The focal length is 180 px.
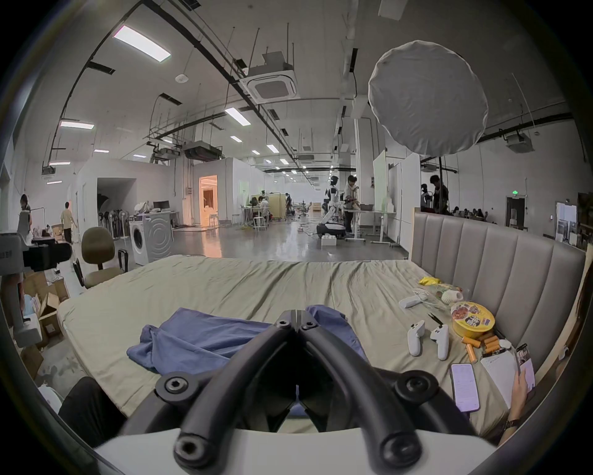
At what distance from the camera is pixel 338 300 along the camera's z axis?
687mm

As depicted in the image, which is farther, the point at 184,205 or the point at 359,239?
the point at 184,205

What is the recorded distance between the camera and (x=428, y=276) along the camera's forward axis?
79.7cm

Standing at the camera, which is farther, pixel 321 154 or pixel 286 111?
pixel 321 154

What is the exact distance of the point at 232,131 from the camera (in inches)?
260.23

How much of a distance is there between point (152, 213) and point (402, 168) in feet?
14.841

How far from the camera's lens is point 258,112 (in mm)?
4159

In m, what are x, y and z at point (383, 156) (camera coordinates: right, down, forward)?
(2.038, -1.899, 3.506)

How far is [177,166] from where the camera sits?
20.511 ft

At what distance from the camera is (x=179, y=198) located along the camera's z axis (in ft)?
21.213

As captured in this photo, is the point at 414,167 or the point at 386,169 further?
the point at 386,169

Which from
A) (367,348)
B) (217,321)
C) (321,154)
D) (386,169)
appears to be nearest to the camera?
(367,348)

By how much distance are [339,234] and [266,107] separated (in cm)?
596.4

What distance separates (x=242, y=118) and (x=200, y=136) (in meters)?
3.478

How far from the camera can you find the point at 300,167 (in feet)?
24.540

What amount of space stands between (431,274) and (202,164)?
8.658 metres

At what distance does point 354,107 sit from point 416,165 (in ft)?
8.716

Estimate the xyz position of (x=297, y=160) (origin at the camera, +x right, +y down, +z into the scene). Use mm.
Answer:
(37, -3532, 7551)

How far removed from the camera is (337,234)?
4063 mm

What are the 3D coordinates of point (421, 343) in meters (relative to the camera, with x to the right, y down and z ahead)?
(0.376, 0.320, 0.377)

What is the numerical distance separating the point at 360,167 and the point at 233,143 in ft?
18.761

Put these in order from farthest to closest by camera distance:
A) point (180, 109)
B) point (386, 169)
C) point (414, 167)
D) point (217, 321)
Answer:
1. point (180, 109)
2. point (386, 169)
3. point (414, 167)
4. point (217, 321)

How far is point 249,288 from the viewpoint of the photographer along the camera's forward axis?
790 mm
